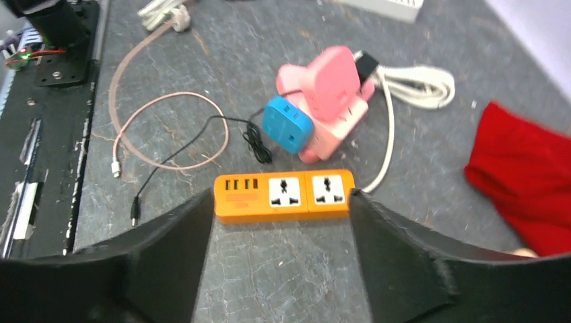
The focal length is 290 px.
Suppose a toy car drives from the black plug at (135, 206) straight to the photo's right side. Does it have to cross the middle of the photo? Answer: Yes
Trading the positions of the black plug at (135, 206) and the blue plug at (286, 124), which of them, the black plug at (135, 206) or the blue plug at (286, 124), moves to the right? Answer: The black plug
